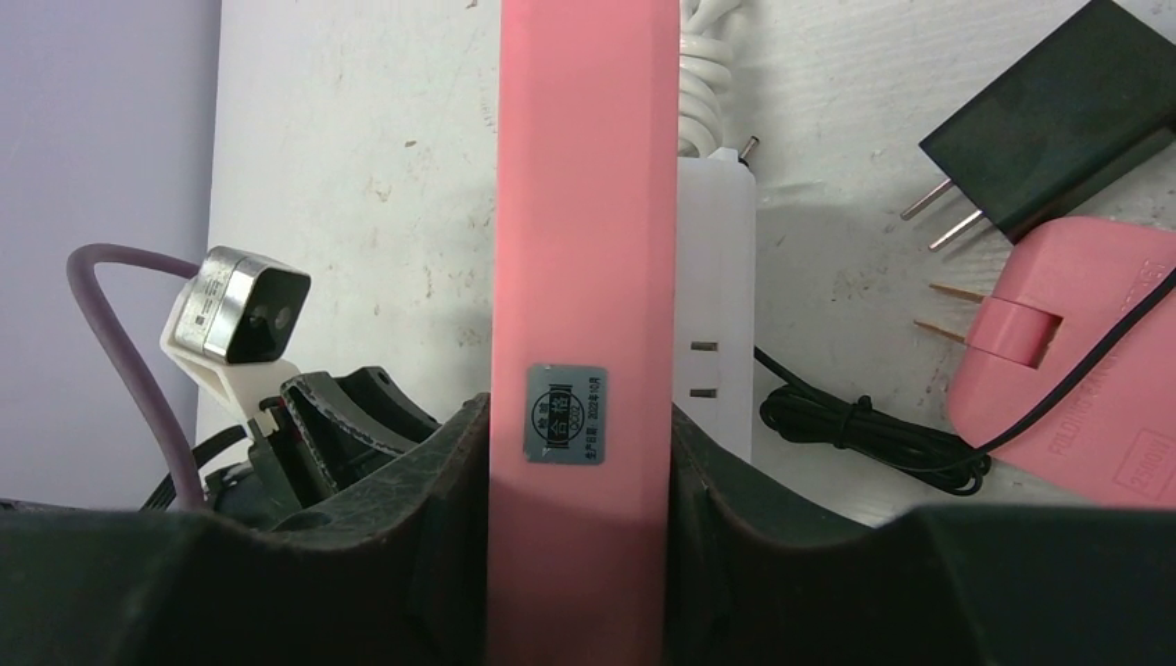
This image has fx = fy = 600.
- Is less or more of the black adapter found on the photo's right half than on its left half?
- more
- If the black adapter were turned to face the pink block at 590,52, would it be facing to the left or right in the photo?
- left
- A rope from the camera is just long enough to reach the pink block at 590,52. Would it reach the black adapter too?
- no
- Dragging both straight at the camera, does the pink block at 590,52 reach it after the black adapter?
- no
